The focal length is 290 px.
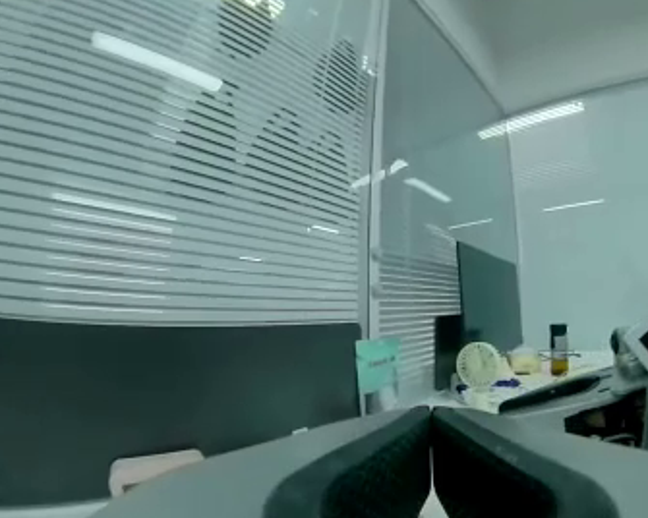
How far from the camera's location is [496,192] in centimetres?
134.9

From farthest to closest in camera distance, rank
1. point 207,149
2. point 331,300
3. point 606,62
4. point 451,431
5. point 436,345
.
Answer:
1. point 606,62
2. point 436,345
3. point 331,300
4. point 207,149
5. point 451,431

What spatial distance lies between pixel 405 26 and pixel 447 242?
91.5 centimetres

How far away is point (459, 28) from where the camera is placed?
51.96 inches

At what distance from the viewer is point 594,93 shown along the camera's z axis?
1.156m

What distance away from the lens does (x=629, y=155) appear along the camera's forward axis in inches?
39.11

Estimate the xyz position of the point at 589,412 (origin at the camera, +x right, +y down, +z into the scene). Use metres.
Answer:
(0.166, 0.105, 0.123)

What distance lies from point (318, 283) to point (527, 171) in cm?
162.7

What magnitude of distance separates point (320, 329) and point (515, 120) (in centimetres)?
193.7

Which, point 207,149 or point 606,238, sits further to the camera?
point 606,238

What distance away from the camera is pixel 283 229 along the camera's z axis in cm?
63.5

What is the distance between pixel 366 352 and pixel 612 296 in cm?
145.9

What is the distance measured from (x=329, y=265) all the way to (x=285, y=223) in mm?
142

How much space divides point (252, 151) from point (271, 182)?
0.246ft

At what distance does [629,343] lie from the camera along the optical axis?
105mm

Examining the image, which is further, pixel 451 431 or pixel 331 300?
pixel 331 300

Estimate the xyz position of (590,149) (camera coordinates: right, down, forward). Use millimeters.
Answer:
(1501, -694, 1179)

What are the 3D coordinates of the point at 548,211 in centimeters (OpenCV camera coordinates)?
(129.4, -30.6, 136.6)

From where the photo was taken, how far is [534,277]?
1392mm

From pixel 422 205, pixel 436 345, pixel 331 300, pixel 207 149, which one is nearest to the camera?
pixel 207 149

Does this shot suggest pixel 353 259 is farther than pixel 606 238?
No

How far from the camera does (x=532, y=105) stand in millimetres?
1456

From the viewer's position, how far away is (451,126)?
112.4 cm
